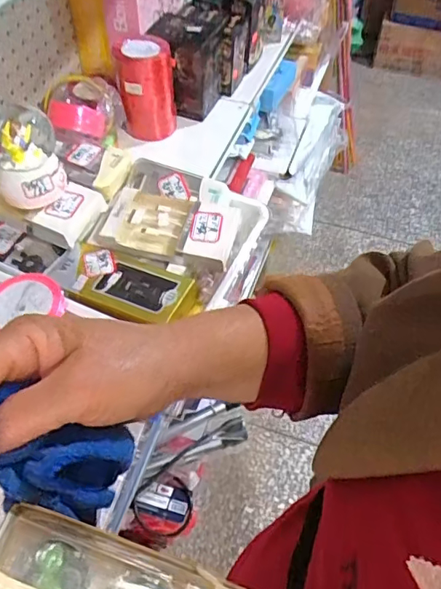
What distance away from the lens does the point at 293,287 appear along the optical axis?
0.346 meters

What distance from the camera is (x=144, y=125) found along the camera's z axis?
2.747 feet

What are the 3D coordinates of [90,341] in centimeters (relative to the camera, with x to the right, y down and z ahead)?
(-6.2, 2.2, 25.1)

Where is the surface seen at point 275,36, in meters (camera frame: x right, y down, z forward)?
(0.106, -0.499, 1.002)

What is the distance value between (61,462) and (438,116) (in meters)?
2.803

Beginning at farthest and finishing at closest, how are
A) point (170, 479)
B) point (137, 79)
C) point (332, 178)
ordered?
point (332, 178) → point (170, 479) → point (137, 79)

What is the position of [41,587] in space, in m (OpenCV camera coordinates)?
(-0.067, 0.111, 0.200)

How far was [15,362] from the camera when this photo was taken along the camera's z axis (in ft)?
0.800

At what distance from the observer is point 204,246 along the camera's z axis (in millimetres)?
621

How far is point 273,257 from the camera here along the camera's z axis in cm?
177.2

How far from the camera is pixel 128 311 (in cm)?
59.4

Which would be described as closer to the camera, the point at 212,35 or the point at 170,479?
the point at 212,35

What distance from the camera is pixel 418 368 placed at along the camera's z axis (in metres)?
0.236

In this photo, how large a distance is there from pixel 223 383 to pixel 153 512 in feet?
2.663

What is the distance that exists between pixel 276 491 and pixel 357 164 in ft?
4.499

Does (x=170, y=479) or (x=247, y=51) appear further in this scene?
(x=170, y=479)

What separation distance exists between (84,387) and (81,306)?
1.210 ft

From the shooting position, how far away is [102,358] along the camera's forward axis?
248 mm

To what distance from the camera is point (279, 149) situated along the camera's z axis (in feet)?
4.362

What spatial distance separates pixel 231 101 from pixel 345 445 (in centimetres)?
79.5

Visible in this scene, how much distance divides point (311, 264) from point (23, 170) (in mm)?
1336

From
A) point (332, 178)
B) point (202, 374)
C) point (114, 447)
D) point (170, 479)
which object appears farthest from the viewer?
point (332, 178)

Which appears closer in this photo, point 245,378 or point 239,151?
point 245,378
